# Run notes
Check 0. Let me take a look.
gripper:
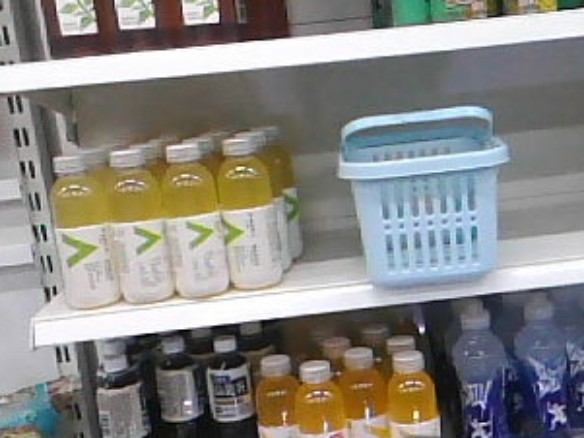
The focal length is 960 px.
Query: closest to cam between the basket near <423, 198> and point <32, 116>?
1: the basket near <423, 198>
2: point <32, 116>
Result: 1
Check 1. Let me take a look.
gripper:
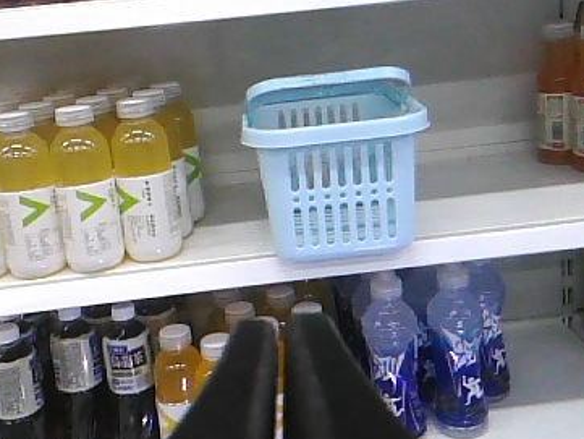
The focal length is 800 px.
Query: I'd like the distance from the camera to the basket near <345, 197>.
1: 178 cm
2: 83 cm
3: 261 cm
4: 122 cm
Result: 2
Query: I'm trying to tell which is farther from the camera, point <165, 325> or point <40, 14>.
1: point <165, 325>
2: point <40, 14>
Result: 1
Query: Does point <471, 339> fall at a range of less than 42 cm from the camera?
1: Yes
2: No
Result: 2
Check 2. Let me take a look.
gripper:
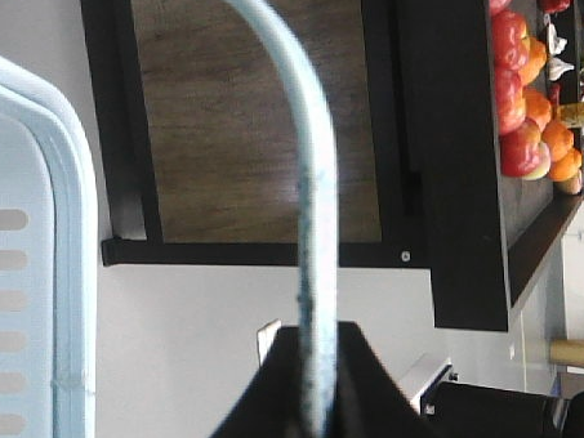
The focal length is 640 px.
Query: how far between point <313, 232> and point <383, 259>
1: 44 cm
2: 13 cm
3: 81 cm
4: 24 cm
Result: 3
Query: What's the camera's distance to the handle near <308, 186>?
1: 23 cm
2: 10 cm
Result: 2
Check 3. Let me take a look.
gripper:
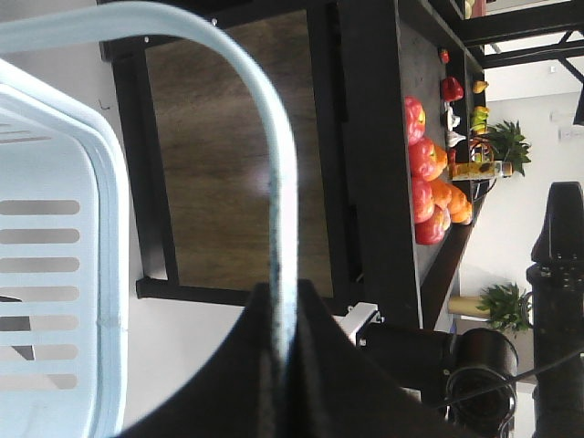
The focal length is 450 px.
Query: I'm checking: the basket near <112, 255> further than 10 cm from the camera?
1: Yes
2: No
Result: 1
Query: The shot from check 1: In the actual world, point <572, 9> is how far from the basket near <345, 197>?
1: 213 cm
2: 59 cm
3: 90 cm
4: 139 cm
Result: 2
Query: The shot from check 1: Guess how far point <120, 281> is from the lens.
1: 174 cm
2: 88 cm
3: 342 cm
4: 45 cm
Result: 2
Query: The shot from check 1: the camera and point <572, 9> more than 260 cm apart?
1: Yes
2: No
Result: 2
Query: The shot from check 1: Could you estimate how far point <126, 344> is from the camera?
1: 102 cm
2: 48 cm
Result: 1
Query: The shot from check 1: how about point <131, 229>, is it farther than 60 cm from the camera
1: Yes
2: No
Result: 1
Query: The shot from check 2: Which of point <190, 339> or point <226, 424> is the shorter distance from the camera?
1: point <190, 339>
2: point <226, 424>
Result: 2
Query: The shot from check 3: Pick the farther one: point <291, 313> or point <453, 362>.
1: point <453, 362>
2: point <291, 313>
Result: 1
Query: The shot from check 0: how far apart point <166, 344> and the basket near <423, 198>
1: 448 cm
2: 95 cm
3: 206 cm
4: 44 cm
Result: 4
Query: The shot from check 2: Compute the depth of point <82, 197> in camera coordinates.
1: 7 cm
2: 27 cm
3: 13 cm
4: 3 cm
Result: 2
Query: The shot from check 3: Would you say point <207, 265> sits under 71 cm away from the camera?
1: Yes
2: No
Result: 2
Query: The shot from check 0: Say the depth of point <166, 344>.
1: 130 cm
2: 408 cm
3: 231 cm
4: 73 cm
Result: 1
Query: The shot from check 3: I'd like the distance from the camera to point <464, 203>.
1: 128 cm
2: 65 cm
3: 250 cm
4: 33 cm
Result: 1
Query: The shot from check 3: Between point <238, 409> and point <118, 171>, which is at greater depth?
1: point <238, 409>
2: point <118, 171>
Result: 2
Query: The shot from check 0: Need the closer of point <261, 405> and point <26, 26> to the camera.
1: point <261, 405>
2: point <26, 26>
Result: 1
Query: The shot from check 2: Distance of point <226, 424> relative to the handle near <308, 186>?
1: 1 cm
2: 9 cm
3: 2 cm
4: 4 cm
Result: 4
